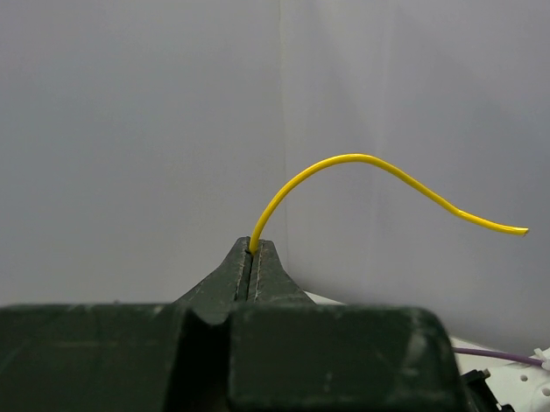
nearer to lens (the surface at (161, 94) / the surface at (223, 89)) - The surface at (161, 94)
nearer of the surface at (168, 88) and the surface at (317, 259) - The surface at (168, 88)
depth to the surface at (97, 215) - 0.492 m
point-to-point distance the surface at (317, 259)–the surface at (168, 88) - 0.634 m
camera-to-surface at (397, 162) distance - 0.791 m
the surface at (198, 102) depth (from camera) - 0.626 m
